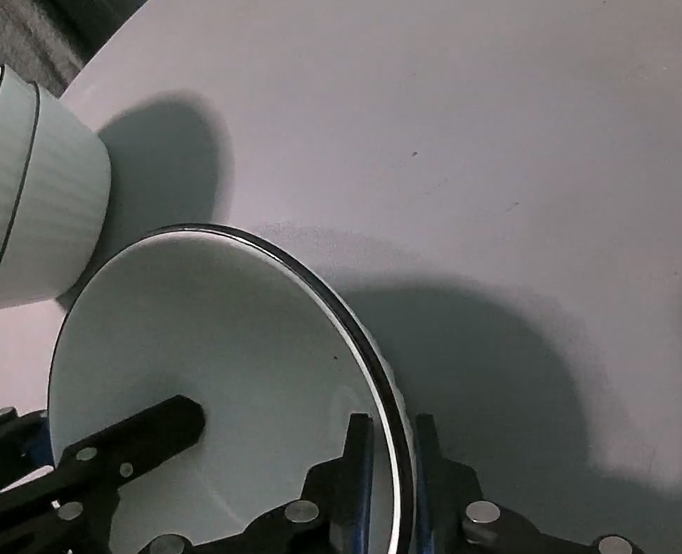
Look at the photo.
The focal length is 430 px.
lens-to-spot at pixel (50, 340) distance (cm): 19.9
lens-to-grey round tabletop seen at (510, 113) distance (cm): 12.4
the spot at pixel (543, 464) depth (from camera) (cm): 10.5
